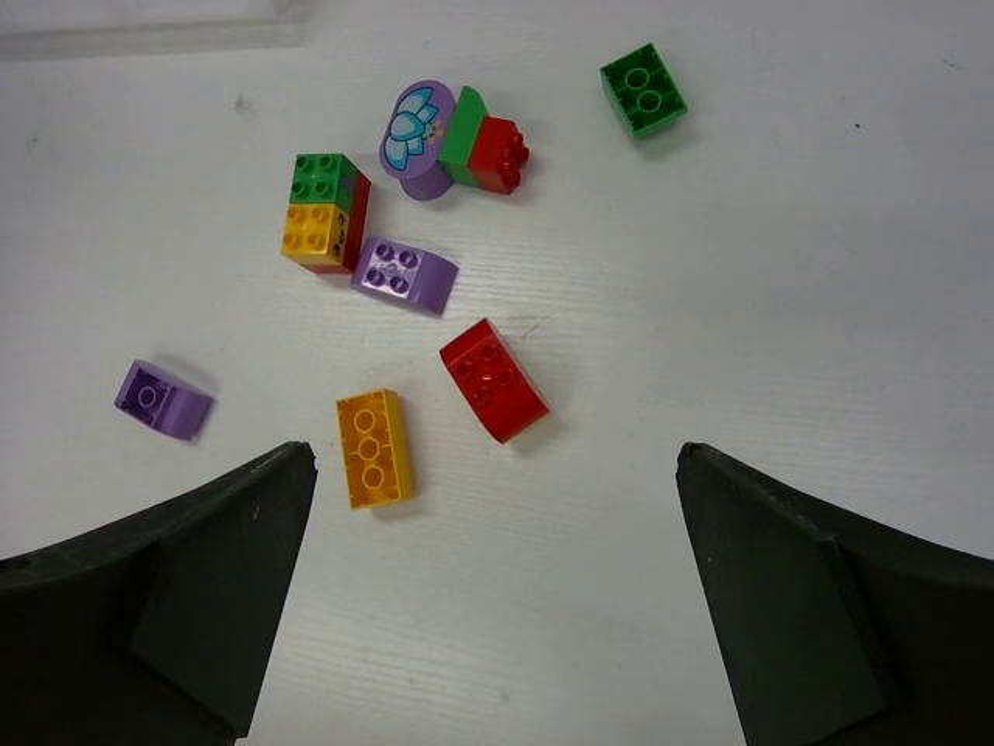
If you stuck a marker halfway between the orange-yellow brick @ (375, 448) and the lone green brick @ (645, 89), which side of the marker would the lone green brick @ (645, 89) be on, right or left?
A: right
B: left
A
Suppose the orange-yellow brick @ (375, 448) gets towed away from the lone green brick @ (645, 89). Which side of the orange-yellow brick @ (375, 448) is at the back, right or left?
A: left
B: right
B
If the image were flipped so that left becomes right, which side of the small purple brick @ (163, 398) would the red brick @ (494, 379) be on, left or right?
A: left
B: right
A
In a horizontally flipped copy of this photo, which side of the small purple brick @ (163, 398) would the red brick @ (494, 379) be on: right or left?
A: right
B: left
B
